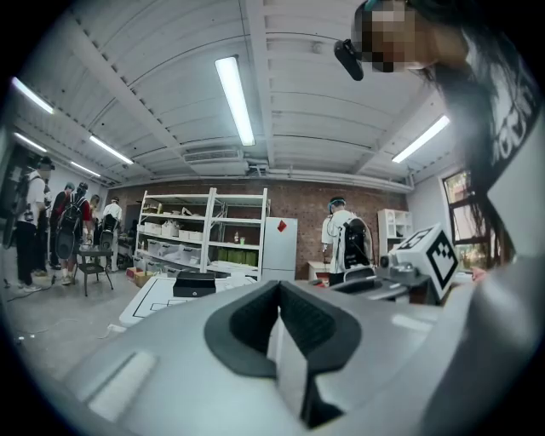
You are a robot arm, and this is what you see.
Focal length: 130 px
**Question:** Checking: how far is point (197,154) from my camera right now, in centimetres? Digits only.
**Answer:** 223.8

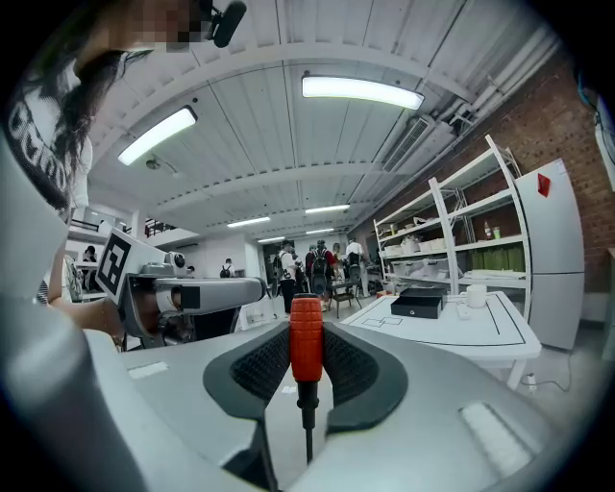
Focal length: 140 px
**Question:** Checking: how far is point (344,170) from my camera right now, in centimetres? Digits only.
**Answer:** 257.4

